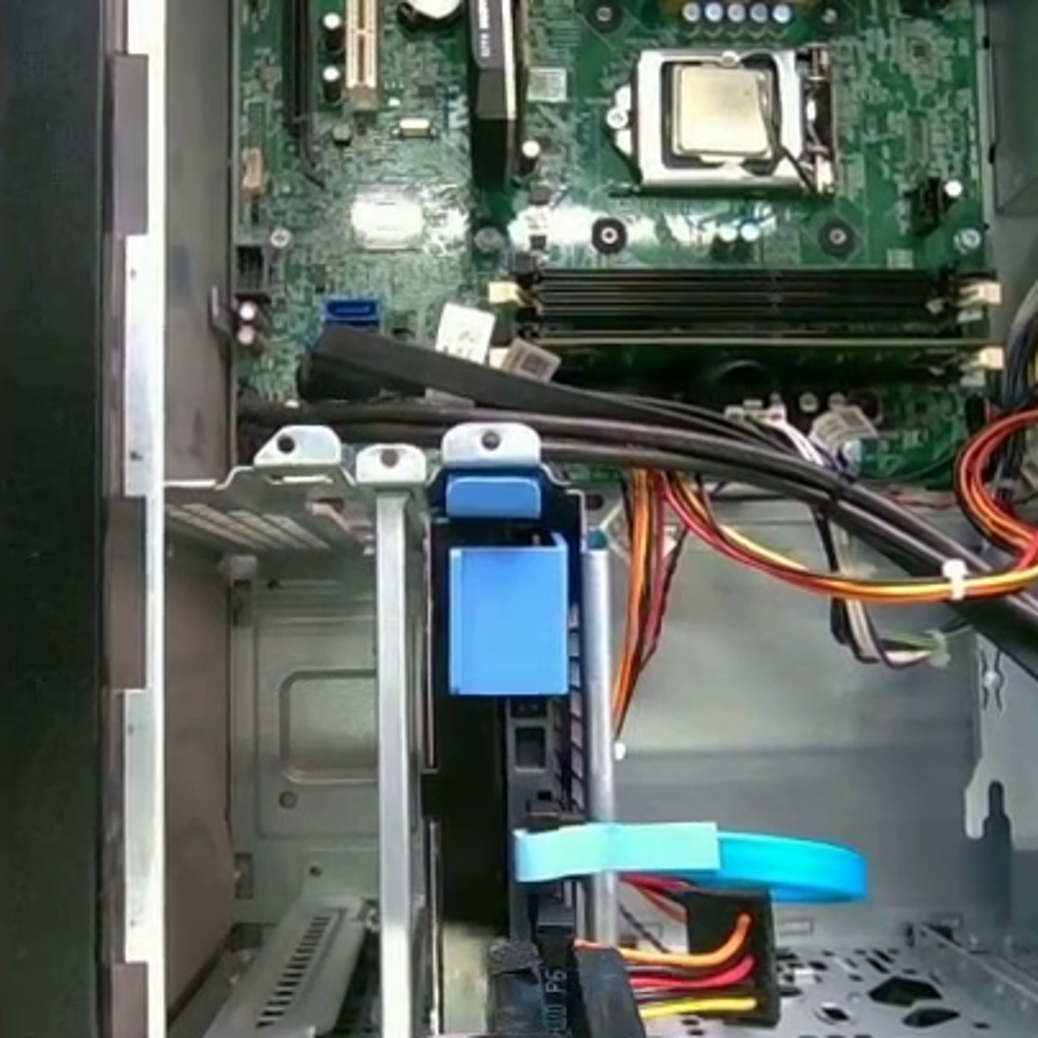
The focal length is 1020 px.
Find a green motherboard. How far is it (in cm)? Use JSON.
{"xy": [362, 203], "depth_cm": 32.5}
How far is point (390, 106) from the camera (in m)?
0.327
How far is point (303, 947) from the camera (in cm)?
27.7
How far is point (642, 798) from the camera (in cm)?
33.3
